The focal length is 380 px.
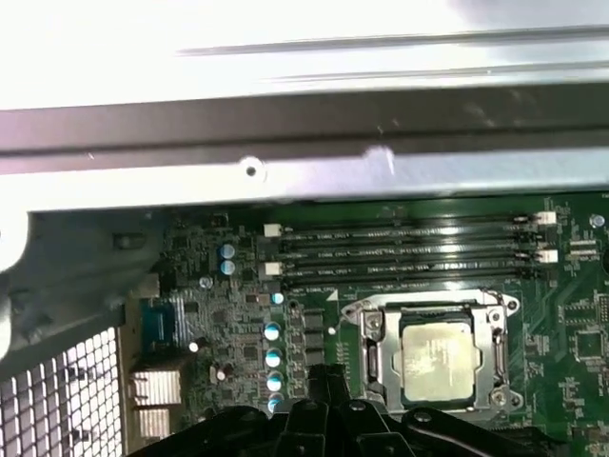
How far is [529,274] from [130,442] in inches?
8.99

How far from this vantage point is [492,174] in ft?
0.22

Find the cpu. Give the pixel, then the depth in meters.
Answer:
(436, 359), 0.212 meters

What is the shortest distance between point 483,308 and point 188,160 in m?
0.20

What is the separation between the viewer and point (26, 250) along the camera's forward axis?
2.80 inches

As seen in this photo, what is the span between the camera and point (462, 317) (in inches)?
8.46

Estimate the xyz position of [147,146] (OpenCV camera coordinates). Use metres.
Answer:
(-0.028, -0.016, 0.067)

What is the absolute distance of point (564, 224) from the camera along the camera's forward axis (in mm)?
220

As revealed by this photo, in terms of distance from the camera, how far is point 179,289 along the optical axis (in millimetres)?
220

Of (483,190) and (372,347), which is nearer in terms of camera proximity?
(483,190)

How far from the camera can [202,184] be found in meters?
0.07

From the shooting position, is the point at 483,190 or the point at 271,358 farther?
the point at 271,358

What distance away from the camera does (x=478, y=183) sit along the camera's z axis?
0.225 feet

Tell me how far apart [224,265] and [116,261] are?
81 millimetres

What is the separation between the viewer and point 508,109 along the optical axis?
67 millimetres

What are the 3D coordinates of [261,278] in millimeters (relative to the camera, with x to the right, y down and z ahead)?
(-24, 25, 214)

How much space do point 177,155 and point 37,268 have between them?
53 mm

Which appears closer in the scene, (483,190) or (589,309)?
(483,190)
